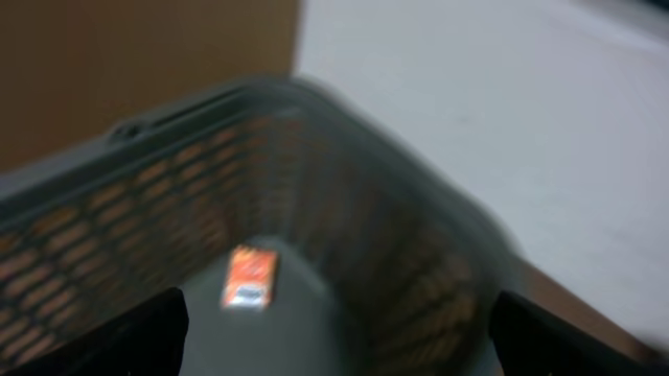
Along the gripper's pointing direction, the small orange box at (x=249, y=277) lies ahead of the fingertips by 27.3 centimeters.
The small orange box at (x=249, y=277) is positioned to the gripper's left.
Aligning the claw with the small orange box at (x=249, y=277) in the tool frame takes 11.3 centimeters to the left and 22.5 centimeters down.
